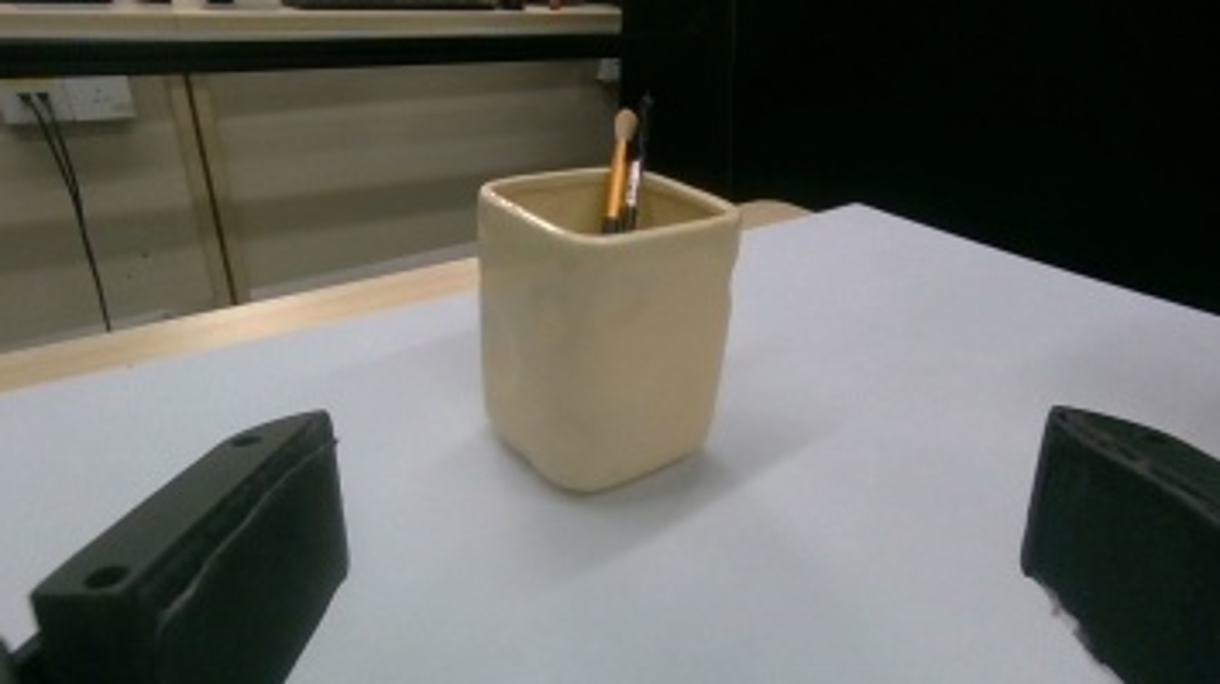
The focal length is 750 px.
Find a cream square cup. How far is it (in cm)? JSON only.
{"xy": [606, 304], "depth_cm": 25.3}
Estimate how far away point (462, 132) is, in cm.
161.0
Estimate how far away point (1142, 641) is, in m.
0.076
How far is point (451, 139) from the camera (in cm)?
159.9
